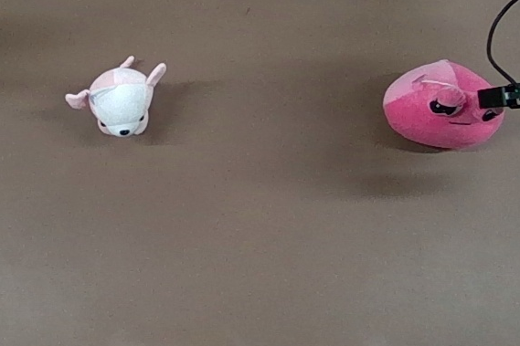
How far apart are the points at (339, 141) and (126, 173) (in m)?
0.39
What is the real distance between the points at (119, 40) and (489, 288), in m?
0.78
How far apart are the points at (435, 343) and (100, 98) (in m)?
0.67
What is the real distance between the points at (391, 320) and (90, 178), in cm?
56.1
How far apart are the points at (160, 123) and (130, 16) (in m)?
0.23
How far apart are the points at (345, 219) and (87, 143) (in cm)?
48.0
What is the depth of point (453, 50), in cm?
115.8
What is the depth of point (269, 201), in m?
1.06
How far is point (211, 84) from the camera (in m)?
1.14
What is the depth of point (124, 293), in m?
1.01
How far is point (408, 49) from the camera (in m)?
1.16
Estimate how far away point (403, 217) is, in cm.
104.7
